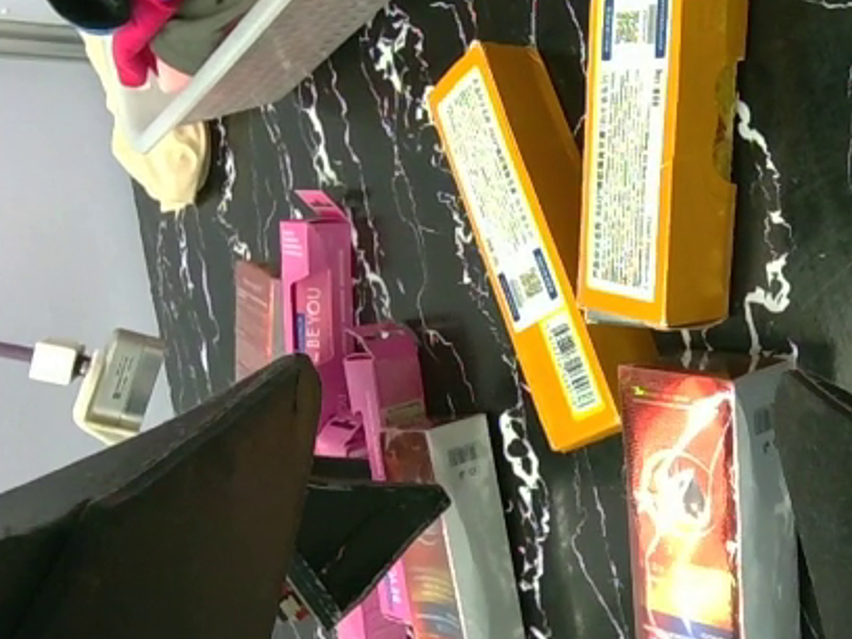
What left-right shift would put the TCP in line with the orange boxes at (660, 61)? 0.04 m right
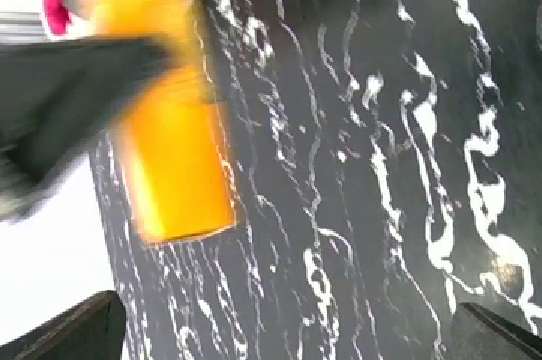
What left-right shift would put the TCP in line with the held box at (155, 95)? 0.05 m left
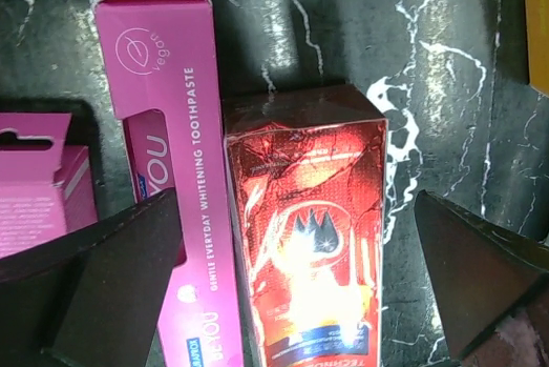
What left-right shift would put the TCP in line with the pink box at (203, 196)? 0.03 m left
